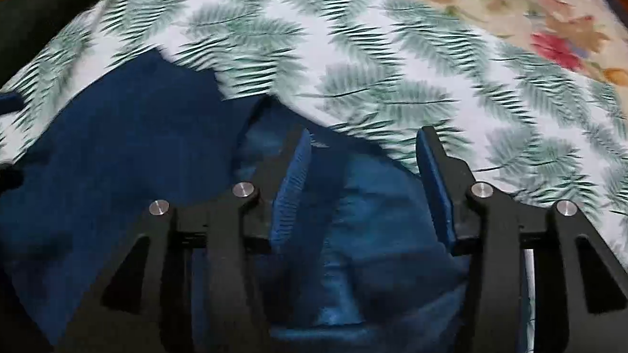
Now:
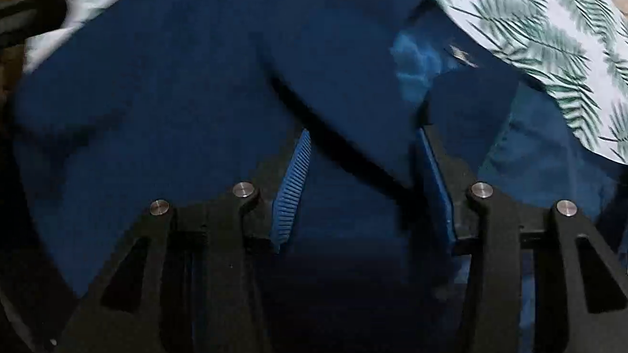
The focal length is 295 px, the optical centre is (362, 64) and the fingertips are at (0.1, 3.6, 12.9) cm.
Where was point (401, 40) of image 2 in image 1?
[248, 138]
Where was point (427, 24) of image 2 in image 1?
[269, 119]
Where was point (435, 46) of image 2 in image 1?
[279, 135]
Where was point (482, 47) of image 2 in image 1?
[323, 127]
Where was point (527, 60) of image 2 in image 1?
[377, 124]
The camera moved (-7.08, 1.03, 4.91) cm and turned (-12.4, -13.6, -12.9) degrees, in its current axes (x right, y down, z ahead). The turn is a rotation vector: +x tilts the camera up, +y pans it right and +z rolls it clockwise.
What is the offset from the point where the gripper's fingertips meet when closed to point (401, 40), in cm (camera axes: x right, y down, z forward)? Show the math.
Same point in image 1: (248, 138)
Lens distortion: too large to triangulate
Depth ≈ 19.4 cm
Right of the camera = (x - centre x) · depth / focal length = (401 - 362) · 19.4 / 295 = 2.6 cm
Down from the camera = (y - centre y) · depth / focal length = (40 - 64) · 19.4 / 295 = -1.6 cm
From the fingertips = (right, down, depth) - fingertips = (2.6, -1.6, 19.4) - (0.1, 3.6, 12.9) = (2.5, -5.2, 6.5) cm
Between the fingers? no
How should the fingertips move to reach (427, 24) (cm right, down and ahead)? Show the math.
Same point in image 1: (269, 119)
Lens distortion: too large to triangulate
Depth ≈ 20.8 cm
Right of the camera = (x - centre x) · depth / focal length = (427 - 362) · 20.8 / 295 = 4.6 cm
Down from the camera = (y - centre y) · depth / focal length = (24 - 64) · 20.8 / 295 = -2.8 cm
From the fingertips = (right, down, depth) - fingertips = (4.6, -2.8, 20.8) - (0.1, 3.6, 12.9) = (4.5, -6.4, 7.9) cm
Between the fingers? no
